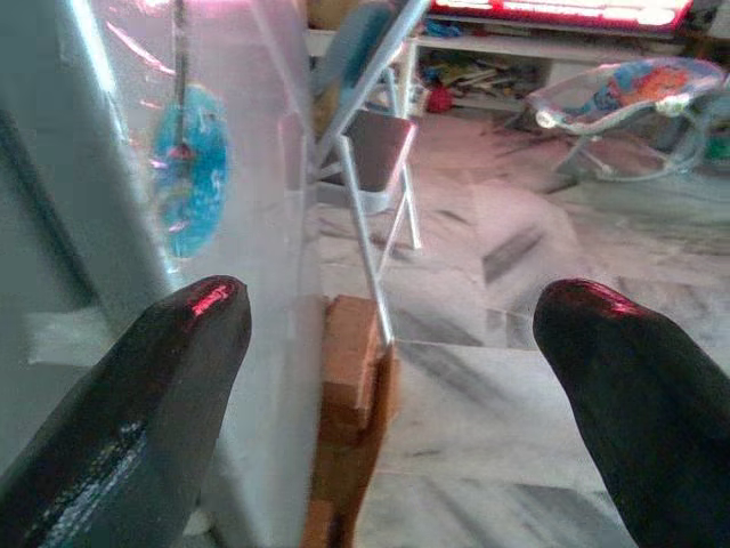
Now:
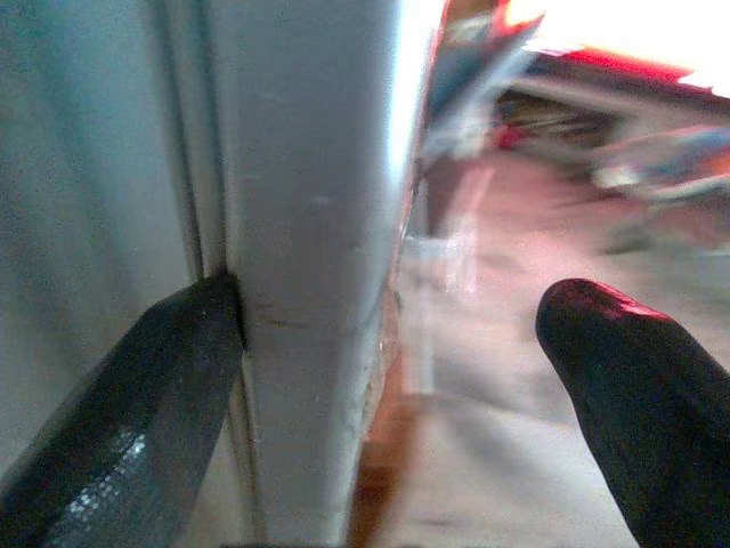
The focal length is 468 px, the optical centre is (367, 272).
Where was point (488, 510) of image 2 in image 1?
[467, 434]
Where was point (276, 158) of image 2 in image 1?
out of view
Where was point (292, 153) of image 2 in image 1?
out of view
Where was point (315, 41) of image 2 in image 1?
out of view
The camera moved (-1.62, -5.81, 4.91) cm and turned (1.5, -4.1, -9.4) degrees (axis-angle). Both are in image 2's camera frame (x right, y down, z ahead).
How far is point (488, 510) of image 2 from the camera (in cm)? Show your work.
Match in image 1: (467, 434)
Lens distortion: small
With the camera's turn undone = (467, 434) rotated by (-1.5, 4.1, 9.4) degrees = (474, 468)
Disparity in y = 468 - 510 = -42 px
Pixels from centre = 468 - 272 = 196 px
Depth = (focal length * move down - pixels from centre * move ahead) / disparity = (468 * (-5.81) - 196 * 4.91) / (-42) = (-2719.08 - 962.36) / (-42) = -3681.44 / (-42) = 87.7 cm
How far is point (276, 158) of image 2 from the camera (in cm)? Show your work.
Match in image 1: out of view, so can't triangulate
Estimated depth ~ 6.9 cm
